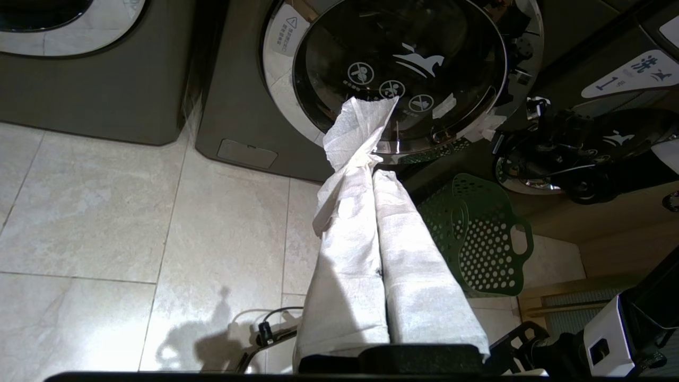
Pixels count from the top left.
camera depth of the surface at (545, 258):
169.2cm
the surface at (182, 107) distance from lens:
96.3cm
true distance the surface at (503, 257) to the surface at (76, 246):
126.6cm
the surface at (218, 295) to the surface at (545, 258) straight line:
152.2cm
